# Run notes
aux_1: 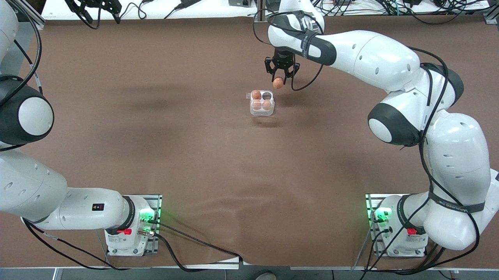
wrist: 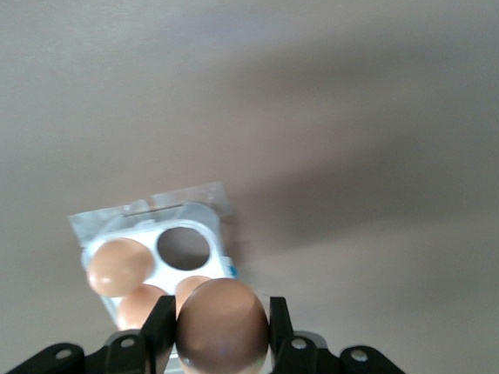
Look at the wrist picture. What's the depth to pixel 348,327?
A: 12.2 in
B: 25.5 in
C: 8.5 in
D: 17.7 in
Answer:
A
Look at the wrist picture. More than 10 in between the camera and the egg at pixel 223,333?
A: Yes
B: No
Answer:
B
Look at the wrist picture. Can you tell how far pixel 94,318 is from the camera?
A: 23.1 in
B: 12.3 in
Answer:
B
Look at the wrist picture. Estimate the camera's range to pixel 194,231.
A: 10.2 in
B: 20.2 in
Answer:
A
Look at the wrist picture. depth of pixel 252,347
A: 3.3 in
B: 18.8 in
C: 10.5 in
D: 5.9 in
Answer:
D
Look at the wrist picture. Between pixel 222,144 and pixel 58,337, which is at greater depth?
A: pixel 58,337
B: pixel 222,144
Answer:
A
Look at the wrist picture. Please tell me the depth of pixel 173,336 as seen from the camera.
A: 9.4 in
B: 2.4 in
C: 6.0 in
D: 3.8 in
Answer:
C
